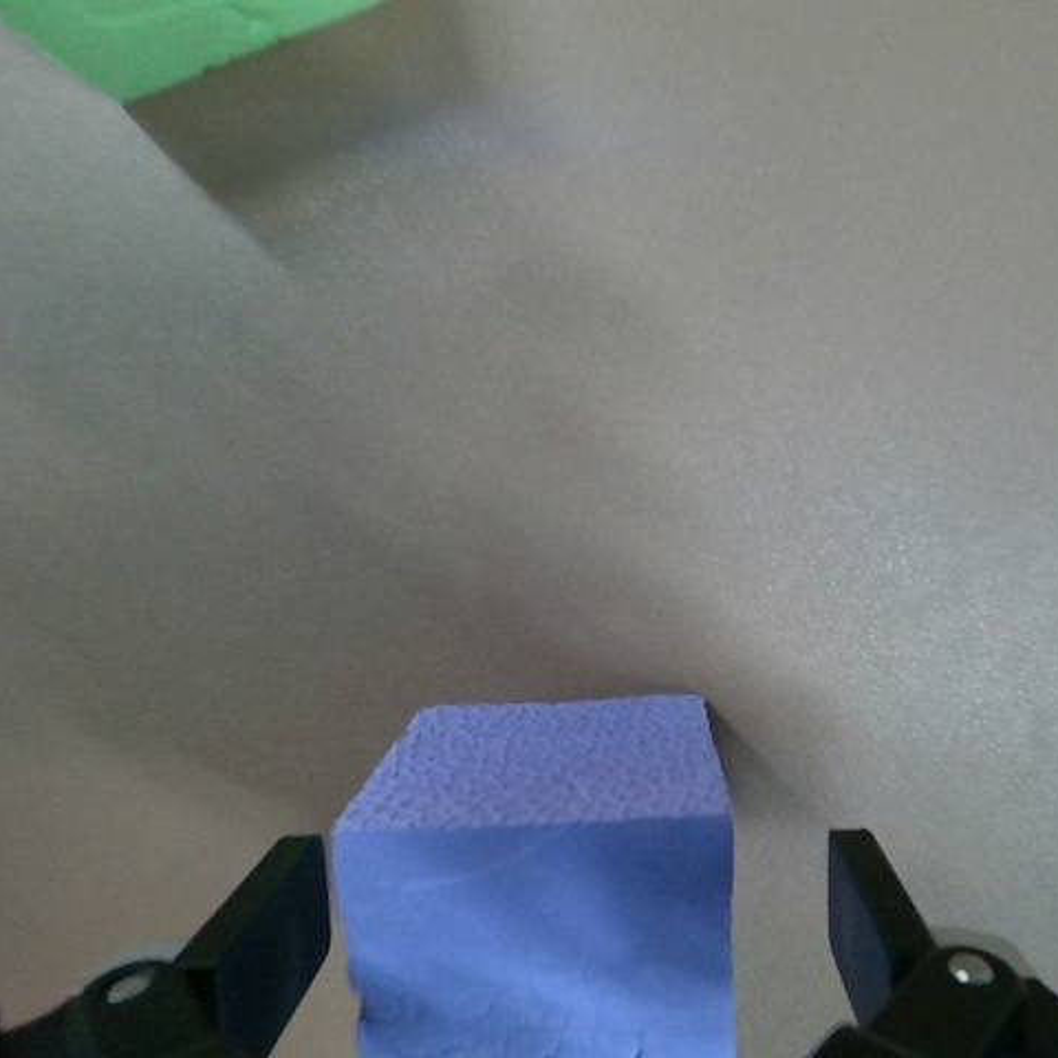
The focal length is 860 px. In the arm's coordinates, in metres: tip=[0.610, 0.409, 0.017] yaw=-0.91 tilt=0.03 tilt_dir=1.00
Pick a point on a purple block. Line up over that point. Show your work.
Purple block: pixel (534, 854)
Going straight down, the gripper lands at: (579, 842)
Gap right in the image: about -0.004 m
Gap up in the image: about 0.017 m
Image right, in the arm's axes = (cos(yaw), sin(yaw)) = (cos(-0.91), sin(-0.91)) = (0.614, -0.790)
Image up, in the arm's axes = (-sin(yaw), cos(yaw)) = (0.790, 0.614)
Move = gap right * image right + gap up * image up = -0.004 * (0.614, -0.790) + 0.017 * (0.790, 0.614) = (0.011, 0.014) m
Goal = tip + move = (0.610, 0.409) + (0.011, 0.014) = (0.621, 0.423) m
Length of the move = sqrt(0.011^2 + 0.014^2) = 0.018 m
Lined up before the move (within 0.02 m)? 0.018 < 0.02, so yes
